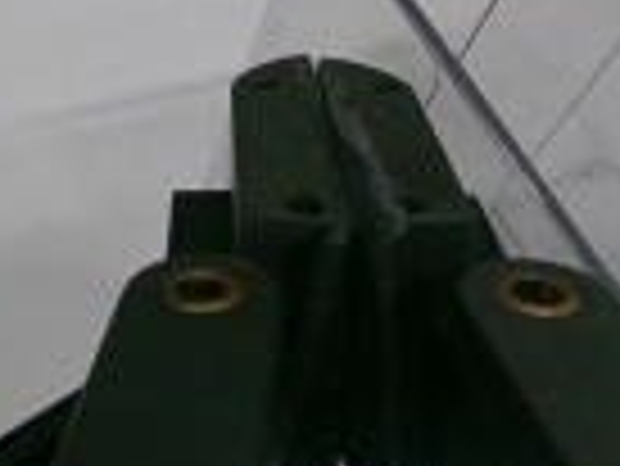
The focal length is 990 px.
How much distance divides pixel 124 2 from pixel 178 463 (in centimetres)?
18.5

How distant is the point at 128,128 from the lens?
0.681 feet

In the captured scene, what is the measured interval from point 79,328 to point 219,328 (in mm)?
114

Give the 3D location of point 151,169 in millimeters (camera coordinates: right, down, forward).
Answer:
(-33, -13, 203)

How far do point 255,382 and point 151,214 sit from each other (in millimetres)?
135

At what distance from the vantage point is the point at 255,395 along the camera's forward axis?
0.213 feet

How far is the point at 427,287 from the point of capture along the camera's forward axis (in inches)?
3.33

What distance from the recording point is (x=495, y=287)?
7.6 centimetres

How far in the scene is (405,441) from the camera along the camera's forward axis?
8.6 centimetres

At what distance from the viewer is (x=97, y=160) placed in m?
0.20

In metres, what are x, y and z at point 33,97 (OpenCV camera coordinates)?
(-0.059, -0.029, 0.205)

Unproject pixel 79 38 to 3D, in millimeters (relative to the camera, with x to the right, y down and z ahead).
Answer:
(-52, -44, 217)

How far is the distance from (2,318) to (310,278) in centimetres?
10.6

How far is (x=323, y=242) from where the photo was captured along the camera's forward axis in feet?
0.28

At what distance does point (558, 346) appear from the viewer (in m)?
0.07

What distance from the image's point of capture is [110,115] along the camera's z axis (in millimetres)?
208
